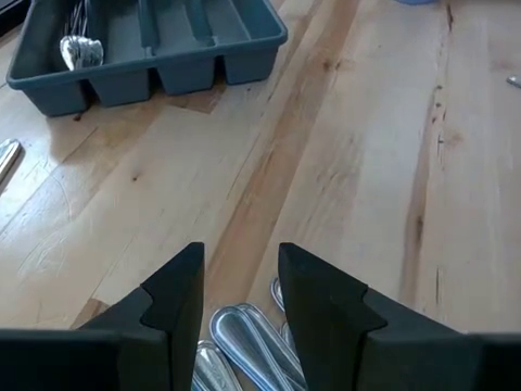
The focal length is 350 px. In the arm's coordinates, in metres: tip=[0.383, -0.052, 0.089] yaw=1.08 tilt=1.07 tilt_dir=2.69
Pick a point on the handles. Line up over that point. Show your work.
Handles: pixel (241, 337)
Where the gripper would land: (243, 354)
Offset right in the image ≈ 0.000 m
Offset up in the image ≈ 0.009 m
Image right, in the arm's axes = (cos(yaw), sin(yaw)) = (cos(1.08), sin(1.08)) = (0.471, 0.882)
Image up, in the arm's axes = (-sin(yaw), cos(yaw)) = (-0.882, 0.471)
Move = offset right * image right + offset up * image up = 0.000 * (0.471, 0.882) + 0.009 * (-0.882, 0.471) = (-0.008, 0.004) m
Goal = tip + move = (0.383, -0.052) + (-0.008, 0.004) = (0.375, -0.048) m
Length of the move = sqrt((-0.008)^2 + 0.004^2) = 0.009 m
Lined up to begin with (within 0.02 m)? 0.009 < 0.02, so yes
